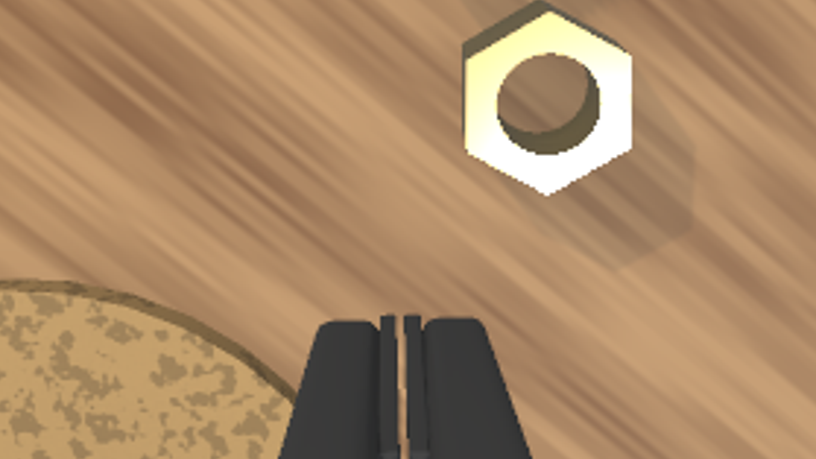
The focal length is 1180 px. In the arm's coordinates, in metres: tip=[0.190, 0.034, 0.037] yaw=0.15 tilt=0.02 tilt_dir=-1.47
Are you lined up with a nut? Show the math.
Nut: at (565, 141)
Going straight down, the gripper lands at: (398, 240)
Gap right in the image: about 0.021 m
Gap up in the image: about 0.014 m
Image right, in the arm's axes = (cos(yaw), sin(yaw)) = (cos(0.15), sin(0.15)) = (0.989, 0.149)
Image up, in the arm's axes = (-sin(yaw), cos(yaw)) = (-0.149, 0.989)
Move = gap right * image right + gap up * image up = 0.021 * (0.989, 0.149) + 0.014 * (-0.149, 0.989) = (0.019, 0.017) m
Target = tip + move = (0.190, 0.034) + (0.019, 0.017) = (0.209, 0.051) m
Length of the move = sqrt(0.019^2 + 0.017^2) = 0.025 m
Lined up (within 0.02 m)? 0.025 >= 0.02, so no
